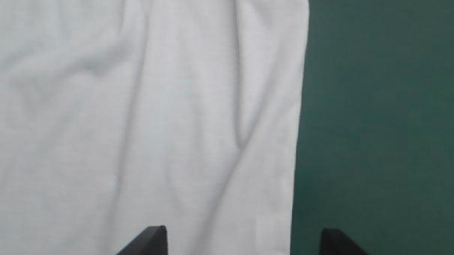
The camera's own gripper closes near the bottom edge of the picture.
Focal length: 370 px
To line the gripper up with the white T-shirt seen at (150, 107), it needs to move 0.06 m to the left.
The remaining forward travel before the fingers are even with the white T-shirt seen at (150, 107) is 0.14 m.
